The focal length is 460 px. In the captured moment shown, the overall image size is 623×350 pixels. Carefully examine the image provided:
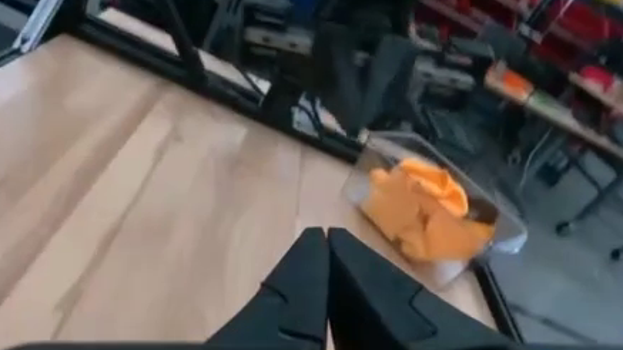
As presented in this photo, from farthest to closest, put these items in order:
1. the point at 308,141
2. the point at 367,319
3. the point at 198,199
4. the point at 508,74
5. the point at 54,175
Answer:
the point at 508,74 → the point at 308,141 → the point at 198,199 → the point at 54,175 → the point at 367,319

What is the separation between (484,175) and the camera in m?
3.718

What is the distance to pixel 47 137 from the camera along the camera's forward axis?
0.493 meters

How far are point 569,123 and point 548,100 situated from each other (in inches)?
8.87

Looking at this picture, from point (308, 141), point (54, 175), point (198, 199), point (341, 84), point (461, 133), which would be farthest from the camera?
point (461, 133)

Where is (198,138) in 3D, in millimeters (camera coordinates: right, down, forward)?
(-159, -51, 642)

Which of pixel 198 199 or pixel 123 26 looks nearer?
pixel 198 199

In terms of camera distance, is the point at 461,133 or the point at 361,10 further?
the point at 461,133

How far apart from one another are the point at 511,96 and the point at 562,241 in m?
1.184

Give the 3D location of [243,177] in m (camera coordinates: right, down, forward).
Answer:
(-0.093, 0.003, 0.619)

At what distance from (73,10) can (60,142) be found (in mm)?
295

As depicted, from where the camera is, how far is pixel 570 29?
4282mm

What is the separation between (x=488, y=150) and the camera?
401.4 centimetres

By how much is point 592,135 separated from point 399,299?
370.6cm

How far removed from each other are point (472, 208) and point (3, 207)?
597 millimetres

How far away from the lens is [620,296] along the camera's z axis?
10.413ft

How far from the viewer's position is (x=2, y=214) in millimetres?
389

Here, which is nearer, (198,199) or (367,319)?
(367,319)

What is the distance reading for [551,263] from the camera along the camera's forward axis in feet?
10.055

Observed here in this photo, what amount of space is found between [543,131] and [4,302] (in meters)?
3.964

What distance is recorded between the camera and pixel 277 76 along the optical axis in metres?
0.352

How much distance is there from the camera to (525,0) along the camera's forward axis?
4140 millimetres

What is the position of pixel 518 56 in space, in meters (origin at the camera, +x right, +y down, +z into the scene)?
(1.600, -0.928, 3.674)
